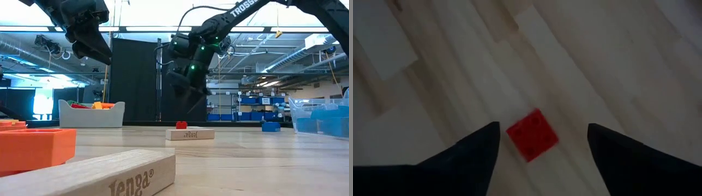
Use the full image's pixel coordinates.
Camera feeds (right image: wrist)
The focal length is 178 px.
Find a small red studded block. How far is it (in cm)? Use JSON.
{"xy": [531, 134], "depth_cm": 14.4}
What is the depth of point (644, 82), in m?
0.156
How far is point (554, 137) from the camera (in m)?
0.143
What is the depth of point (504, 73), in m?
0.163
